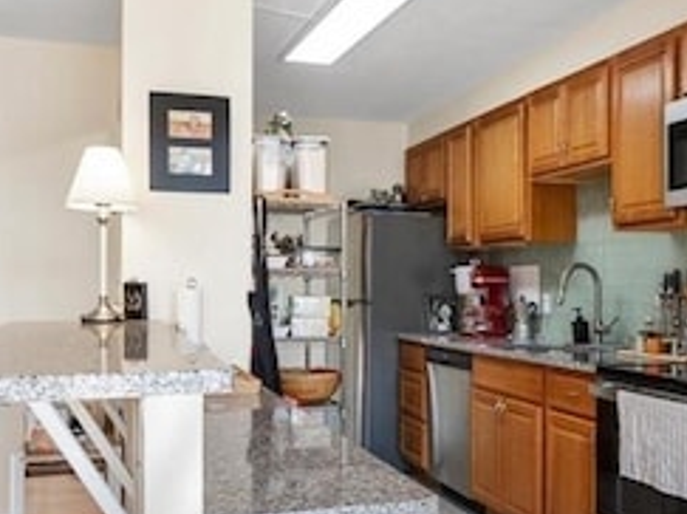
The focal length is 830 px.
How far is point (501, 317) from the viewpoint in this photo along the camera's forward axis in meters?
4.87

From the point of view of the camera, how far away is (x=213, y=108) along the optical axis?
286 cm

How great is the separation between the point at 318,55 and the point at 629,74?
154cm

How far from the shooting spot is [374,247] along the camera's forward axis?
5.09 meters

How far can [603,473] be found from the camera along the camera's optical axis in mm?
2927

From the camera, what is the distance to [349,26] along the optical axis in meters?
3.70

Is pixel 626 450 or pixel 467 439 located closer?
pixel 626 450

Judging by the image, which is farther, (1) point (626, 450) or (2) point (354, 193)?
(2) point (354, 193)

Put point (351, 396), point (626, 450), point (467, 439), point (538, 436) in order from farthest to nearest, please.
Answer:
point (351, 396) → point (467, 439) → point (538, 436) → point (626, 450)

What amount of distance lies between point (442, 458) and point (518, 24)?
2.33 m

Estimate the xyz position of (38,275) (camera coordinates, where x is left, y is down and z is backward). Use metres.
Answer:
(1.52, 0.10, -4.30)

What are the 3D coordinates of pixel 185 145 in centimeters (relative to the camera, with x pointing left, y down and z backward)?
(52, -37, -284)

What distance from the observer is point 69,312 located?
4.39m

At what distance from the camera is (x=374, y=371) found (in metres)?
5.09

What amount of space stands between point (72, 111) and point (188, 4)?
5.63 feet

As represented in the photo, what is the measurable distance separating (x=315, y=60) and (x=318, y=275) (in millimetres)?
1322

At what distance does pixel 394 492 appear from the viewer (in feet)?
4.47

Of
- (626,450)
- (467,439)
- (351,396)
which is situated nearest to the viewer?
(626,450)

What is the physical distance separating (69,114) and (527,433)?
9.03 feet

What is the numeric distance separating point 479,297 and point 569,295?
702 mm

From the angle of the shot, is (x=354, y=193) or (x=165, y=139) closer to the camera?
(x=165, y=139)

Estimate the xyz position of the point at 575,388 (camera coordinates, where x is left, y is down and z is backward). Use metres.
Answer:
(-0.94, 0.53, -3.28)

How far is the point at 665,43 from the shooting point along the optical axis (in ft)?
10.1
